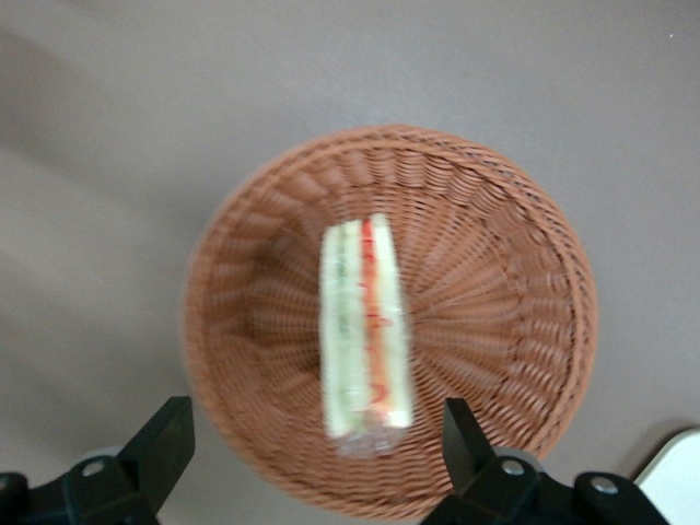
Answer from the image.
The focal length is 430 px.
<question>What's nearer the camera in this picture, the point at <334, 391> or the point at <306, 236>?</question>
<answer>The point at <334, 391>.</answer>
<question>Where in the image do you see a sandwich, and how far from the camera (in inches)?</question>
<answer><368, 328>, 10.1 in</answer>
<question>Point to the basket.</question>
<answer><514, 328></answer>
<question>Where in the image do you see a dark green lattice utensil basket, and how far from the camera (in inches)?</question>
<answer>I don't see any dark green lattice utensil basket in this image.</answer>
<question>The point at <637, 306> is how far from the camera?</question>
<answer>About 13.6 in.</answer>
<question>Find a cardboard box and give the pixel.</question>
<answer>I don't see the cardboard box anywhere in the frame.</answer>
